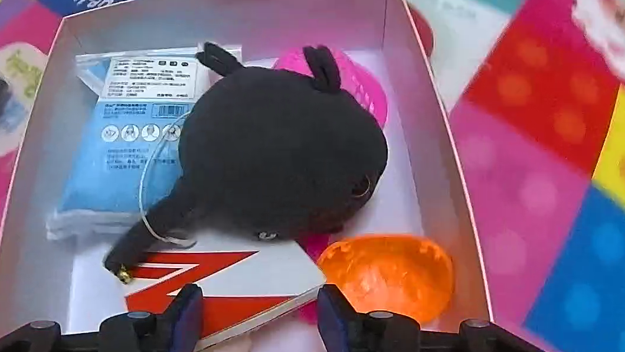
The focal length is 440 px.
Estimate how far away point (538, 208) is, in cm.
20.0
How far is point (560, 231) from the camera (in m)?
0.192
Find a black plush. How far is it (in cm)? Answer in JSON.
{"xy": [282, 153], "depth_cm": 16.5}
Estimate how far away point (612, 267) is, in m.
0.176
